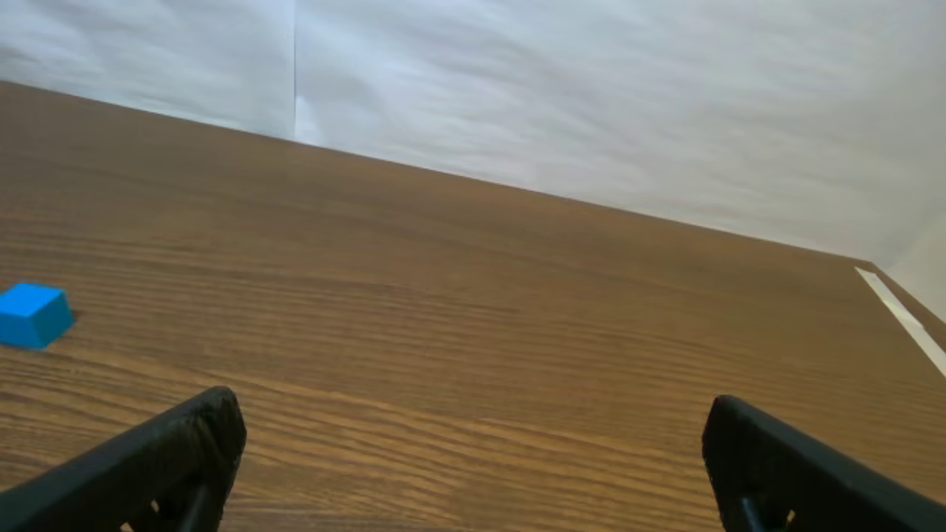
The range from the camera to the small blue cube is 11.1 inches.
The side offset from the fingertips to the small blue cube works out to 10.2 inches left.
